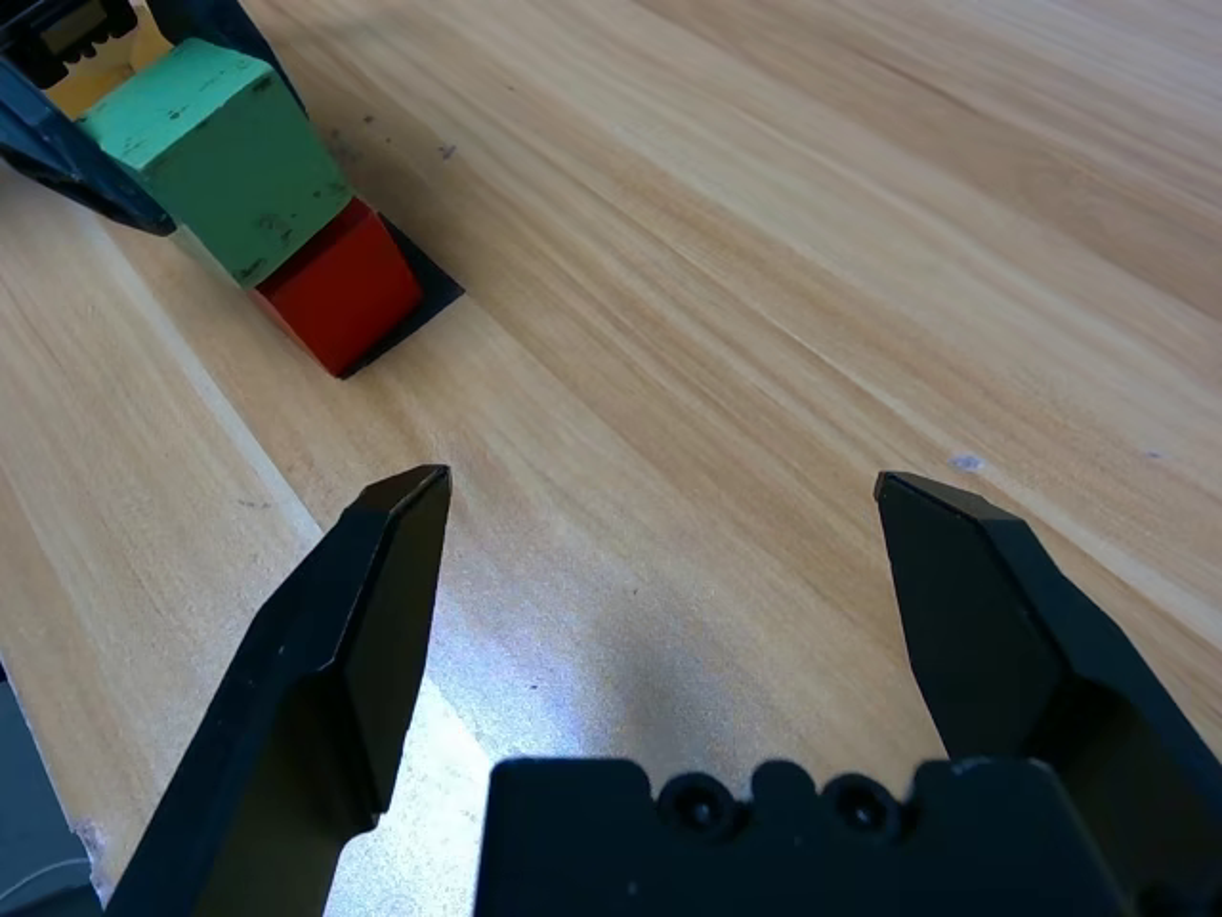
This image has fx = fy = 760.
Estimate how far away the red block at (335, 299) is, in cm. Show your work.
True size ~ 4.1 cm
Edge pixels: (297, 335), (396, 242)
Apparent size = sqrt((396 - 297)**2 + (335 - 242)**2) = 136 px
Depth = focal length * true size / apparent size = 760 * 4.1 / 136 = 22.9 cm
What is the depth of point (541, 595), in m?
0.20
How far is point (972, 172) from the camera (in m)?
0.24
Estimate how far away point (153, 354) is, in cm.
26.2
